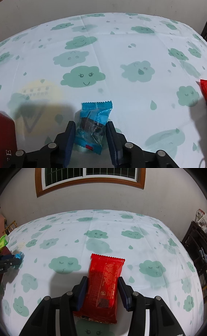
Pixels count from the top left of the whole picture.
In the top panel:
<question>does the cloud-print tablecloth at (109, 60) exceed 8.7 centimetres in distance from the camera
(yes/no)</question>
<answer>yes</answer>
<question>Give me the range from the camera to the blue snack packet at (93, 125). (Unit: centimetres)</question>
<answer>10.6 centimetres</answer>
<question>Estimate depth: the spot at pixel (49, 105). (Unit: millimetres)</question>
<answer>142 millimetres</answer>
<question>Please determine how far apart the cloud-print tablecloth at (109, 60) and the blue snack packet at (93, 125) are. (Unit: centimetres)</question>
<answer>12.3 centimetres</answer>
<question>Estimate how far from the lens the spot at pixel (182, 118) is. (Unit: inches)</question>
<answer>5.4 inches</answer>
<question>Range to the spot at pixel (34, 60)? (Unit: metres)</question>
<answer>0.196 metres</answer>
